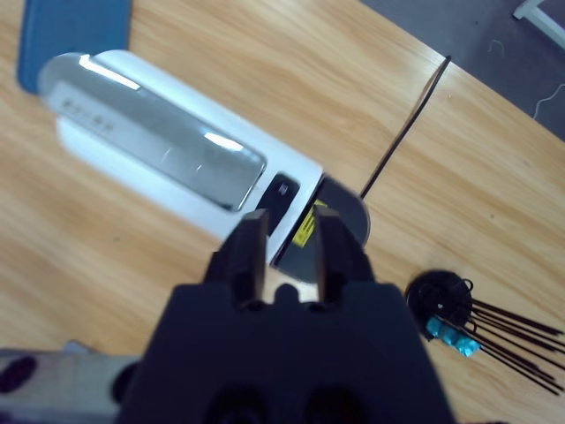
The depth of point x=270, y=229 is 19cm.
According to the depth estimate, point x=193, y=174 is 19cm from the camera.
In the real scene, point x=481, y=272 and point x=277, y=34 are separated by 50cm, point to point.
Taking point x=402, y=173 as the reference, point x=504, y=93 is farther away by 79cm.
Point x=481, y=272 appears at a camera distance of 43cm.
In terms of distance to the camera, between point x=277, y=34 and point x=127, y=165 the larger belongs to point x=277, y=34.
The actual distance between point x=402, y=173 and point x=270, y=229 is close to 31cm.
